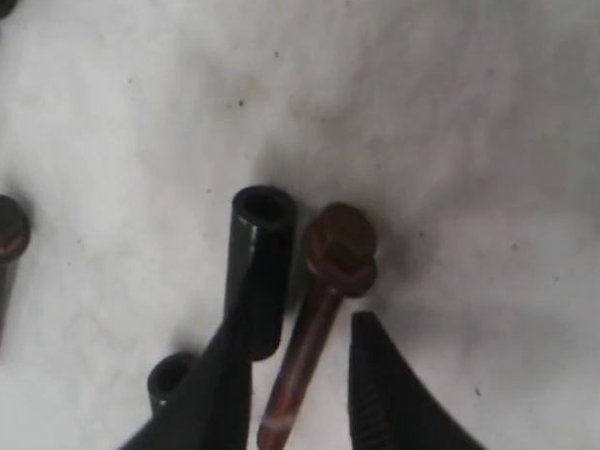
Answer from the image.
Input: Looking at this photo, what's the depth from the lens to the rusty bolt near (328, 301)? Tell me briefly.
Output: Its depth is about 106mm.
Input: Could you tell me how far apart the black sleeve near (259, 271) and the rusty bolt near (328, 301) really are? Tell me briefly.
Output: Around 16mm, point to point.
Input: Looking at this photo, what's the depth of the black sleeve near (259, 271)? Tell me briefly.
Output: About 107mm from the camera.
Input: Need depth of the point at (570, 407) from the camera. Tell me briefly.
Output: Approximately 118mm.
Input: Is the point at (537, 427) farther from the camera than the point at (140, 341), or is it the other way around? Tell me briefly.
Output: Probably the point at (140, 341).
